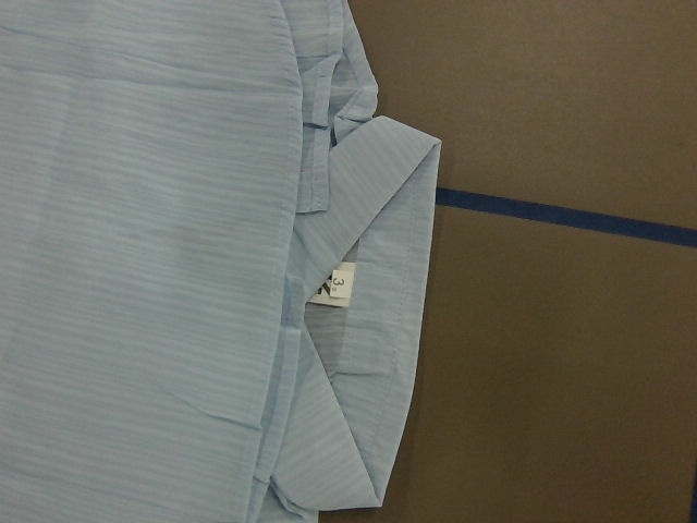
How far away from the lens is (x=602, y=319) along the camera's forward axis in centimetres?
27.1

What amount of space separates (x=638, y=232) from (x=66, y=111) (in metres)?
0.338

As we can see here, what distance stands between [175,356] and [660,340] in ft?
0.865

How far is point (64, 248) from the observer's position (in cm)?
29.3

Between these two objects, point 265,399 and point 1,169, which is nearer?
point 265,399

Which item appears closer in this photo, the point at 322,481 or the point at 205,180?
the point at 322,481

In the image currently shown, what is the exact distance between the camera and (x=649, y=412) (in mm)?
264

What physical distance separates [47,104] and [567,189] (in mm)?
310

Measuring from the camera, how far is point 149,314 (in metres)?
0.286

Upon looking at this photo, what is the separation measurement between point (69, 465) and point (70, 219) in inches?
5.48

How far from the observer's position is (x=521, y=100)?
0.287 m

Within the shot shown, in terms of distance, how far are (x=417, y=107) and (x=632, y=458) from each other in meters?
0.222

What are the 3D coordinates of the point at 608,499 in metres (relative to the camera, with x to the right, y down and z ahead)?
(0.134, 0.124, 0.260)

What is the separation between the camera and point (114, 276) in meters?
0.290

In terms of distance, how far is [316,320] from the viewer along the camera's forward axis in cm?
28.2

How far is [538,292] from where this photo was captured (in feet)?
0.901

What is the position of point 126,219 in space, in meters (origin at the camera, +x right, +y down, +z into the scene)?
(-0.130, -0.024, 0.293)

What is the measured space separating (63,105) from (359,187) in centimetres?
18.7

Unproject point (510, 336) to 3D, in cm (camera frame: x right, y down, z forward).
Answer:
(8.7, 4.1, 27.3)

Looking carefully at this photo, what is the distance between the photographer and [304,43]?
30.0cm
